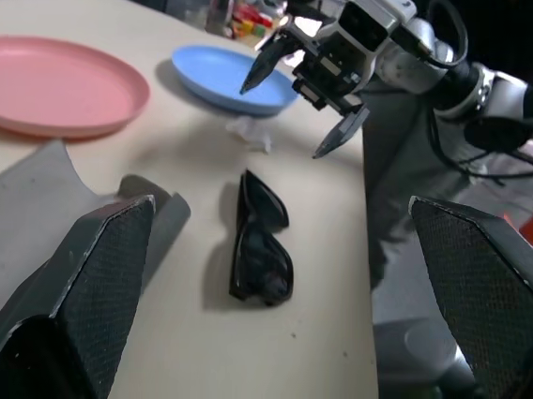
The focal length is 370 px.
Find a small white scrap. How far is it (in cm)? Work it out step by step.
Pixel: (251, 130)
Edges: (235, 119), (270, 149)
Size in the image = sqrt((270 - 235)**2 + (149 - 119)**2) = 46 px
Real size ~ 5.6 cm
Depth = focal length * real size / size in the image = 370 * 5.6 / 46 = 45.0 cm
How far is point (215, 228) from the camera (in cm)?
30.4
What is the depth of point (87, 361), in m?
0.063
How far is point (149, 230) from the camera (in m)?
0.100
